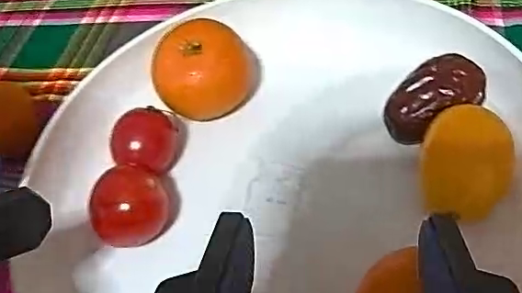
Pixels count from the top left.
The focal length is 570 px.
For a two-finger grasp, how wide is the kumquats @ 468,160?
3.0 cm
